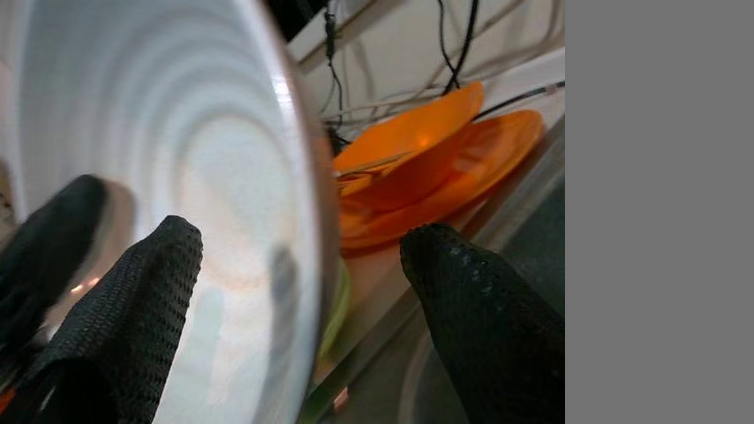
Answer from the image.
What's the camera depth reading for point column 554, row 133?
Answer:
29.9 cm
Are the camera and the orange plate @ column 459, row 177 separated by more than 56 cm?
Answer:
no
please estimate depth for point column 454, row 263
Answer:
7.5 cm
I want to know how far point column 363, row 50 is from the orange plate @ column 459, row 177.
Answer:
32.6 cm
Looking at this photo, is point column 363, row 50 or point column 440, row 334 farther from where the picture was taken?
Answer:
point column 363, row 50
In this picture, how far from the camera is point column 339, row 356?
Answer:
22.2 cm
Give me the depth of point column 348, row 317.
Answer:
25.1 cm
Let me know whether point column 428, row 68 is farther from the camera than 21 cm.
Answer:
yes
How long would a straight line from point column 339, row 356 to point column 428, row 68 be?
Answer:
42.4 cm
